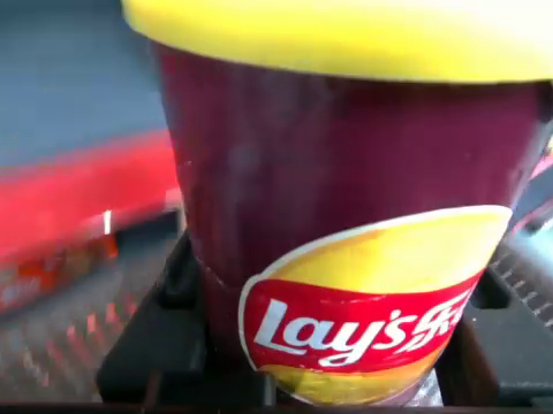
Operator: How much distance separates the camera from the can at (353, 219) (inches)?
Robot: Roughly 2.0in from the viewpoint.
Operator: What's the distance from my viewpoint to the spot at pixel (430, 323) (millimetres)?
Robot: Somewhere near 67mm.
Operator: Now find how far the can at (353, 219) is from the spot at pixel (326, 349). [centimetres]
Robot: Approximately 2.8cm.
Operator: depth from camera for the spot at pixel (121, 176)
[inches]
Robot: Roughly 8.2in.
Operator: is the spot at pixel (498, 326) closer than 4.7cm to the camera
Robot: No
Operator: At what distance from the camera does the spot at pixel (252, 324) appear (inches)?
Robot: Approximately 2.7in.
